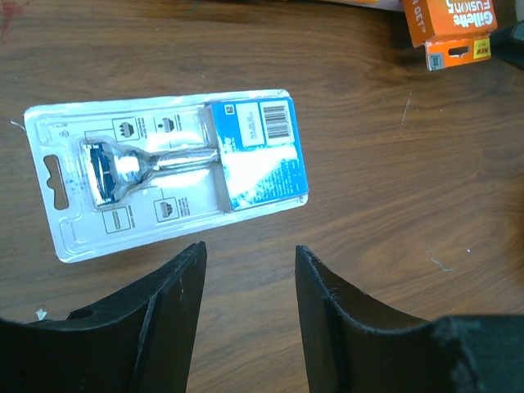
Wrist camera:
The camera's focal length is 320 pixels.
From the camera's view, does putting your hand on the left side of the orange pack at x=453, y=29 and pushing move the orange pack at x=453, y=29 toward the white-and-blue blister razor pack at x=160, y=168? no
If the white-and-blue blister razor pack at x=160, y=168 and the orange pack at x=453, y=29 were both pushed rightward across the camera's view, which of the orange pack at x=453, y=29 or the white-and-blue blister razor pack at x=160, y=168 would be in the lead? the orange pack
